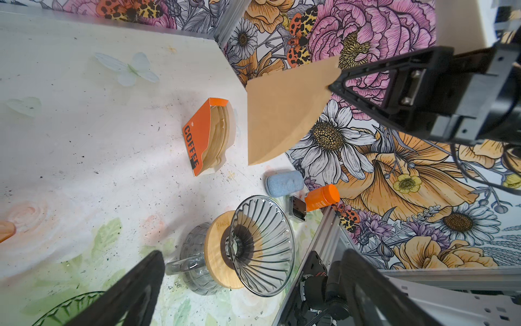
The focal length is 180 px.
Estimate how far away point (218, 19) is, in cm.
65.4
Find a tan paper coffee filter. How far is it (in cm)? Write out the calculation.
Pixel: (288, 95)
Edge pixels: (283, 70), (301, 138)
Apparent size = √((301 - 283)² + (138 - 70)²) = 70 px
True size ≈ 7.1 cm
Distance = focal length · true size / apparent size = 180 · 7.1 / 70 = 18.3 cm
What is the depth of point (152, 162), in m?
0.36
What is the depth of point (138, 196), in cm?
31.8
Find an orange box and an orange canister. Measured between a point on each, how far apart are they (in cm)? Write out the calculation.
Orange box: pixel (198, 130), depth ≈ 37.7 cm
Orange canister: pixel (324, 196), depth ≈ 52.0 cm
Offset in the image plane ≈ 35.2 cm
Depth offset = 52.0 - 37.7 = 14.3 cm
Straight-line distance = √(offset in the image plane² + depth offset²) = √(35.2² + 14.3²) = 38.0 cm
